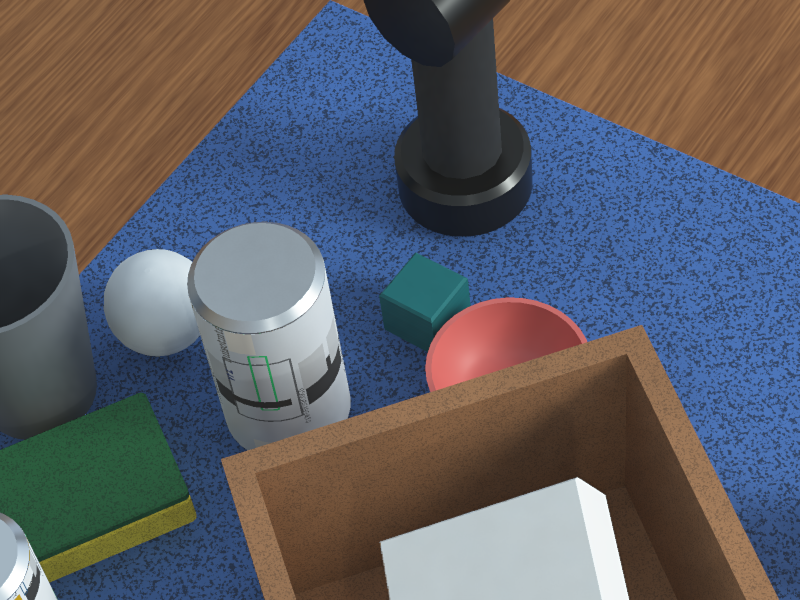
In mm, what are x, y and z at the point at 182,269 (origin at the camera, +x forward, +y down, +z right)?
(1009, -16, -114)

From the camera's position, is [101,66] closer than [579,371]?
No

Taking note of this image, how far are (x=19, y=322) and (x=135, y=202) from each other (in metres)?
1.061

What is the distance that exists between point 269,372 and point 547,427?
13.6 cm

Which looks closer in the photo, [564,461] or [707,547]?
[707,547]

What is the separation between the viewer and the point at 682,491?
84.6 cm

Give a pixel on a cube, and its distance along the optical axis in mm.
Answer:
(422, 300), 1005 mm

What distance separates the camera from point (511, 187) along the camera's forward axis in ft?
3.435

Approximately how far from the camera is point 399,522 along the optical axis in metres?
0.923

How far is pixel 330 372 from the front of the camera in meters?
0.955

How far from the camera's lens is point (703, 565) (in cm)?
85.0

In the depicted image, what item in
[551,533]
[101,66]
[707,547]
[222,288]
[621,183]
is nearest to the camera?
[551,533]

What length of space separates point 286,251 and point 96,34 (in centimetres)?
125.8

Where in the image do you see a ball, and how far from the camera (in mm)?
(151, 303), 997 mm

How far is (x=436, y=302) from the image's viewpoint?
3.292ft

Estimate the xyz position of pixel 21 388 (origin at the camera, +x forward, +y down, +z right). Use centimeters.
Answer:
(96.5, 4.4, -18.9)

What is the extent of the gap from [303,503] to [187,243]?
0.815 feet

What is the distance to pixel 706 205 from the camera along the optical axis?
106.8 cm

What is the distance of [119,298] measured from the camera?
1003mm
